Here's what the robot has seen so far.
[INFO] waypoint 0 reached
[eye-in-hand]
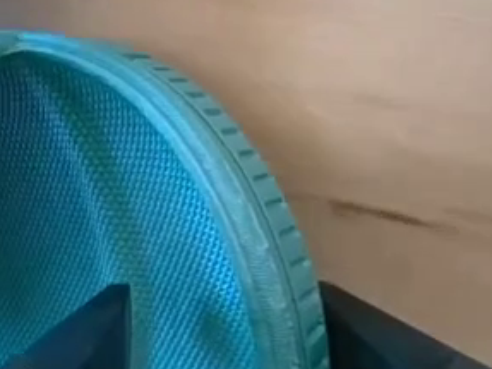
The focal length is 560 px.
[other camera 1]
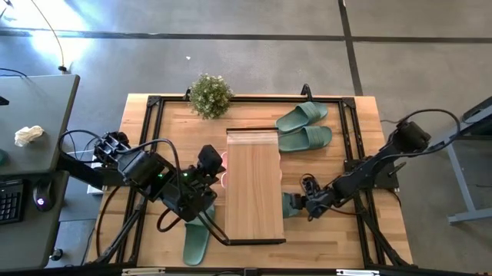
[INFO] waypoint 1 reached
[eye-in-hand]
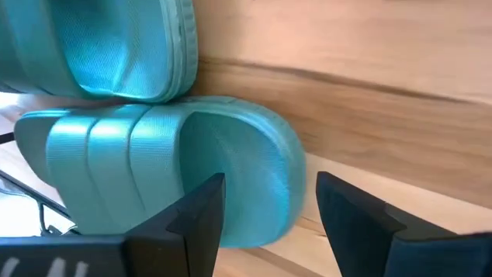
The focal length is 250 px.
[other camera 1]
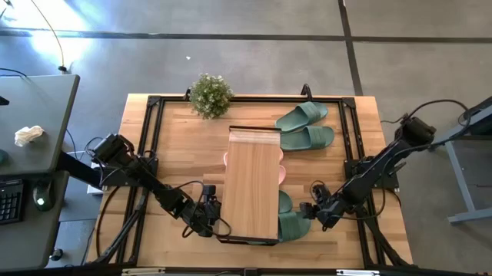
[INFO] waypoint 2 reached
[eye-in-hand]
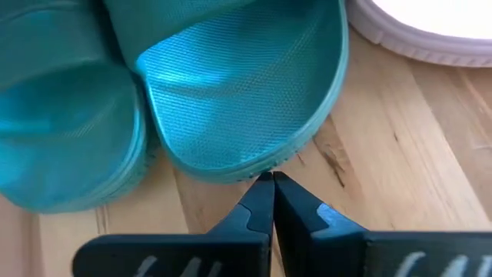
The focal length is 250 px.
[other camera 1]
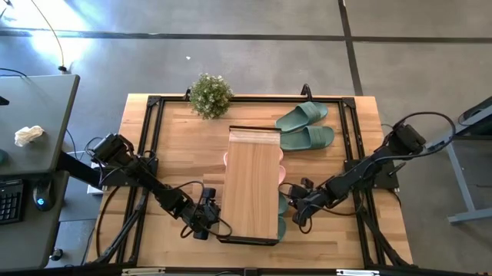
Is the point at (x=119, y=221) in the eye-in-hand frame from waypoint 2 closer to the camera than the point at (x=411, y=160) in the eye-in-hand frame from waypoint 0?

No

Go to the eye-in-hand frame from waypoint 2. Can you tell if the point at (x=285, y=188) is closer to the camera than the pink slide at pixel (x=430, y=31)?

Yes

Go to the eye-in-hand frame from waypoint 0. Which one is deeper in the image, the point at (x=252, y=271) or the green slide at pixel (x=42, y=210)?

The green slide at pixel (x=42, y=210)

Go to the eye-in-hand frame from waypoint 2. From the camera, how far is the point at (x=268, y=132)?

10.8 centimetres

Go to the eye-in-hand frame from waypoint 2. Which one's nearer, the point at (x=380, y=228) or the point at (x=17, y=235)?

The point at (x=380, y=228)

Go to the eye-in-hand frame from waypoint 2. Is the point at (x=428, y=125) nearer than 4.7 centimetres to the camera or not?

No

